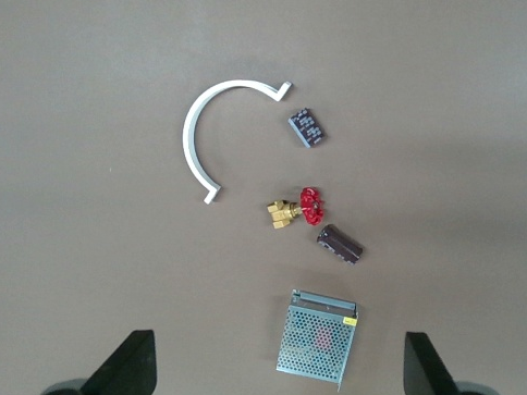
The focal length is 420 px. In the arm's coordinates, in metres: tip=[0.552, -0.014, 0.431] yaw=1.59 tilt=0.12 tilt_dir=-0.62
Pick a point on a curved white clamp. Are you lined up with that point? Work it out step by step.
Curved white clamp: pixel (277, 94)
Spot straight below the gripper: (321, 182)
Gap right in the picture ≈ -0.055 m
Gap up in the picture ≈ 0.122 m
Picture right, in the arm's axes = (cos(yaw), sin(yaw)) = (cos(1.59), sin(1.59)) = (-0.019, 1.000)
Picture up, in the arm's axes = (-sin(yaw), cos(yaw)) = (-1.000, -0.019)
Move = gap right * picture right + gap up * picture up = -0.055 * (-0.019, 1.000) + 0.122 * (-1.000, -0.019) = (-0.121, -0.057) m
New position = tip + move = (0.552, -0.014) + (-0.121, -0.057) = (0.431, -0.071) m
Distance to move = sqrt((-0.121)^2 + (-0.057)^2) = 0.134 m
Lined up (within 0.02 m)? 0.134 >= 0.02, so no
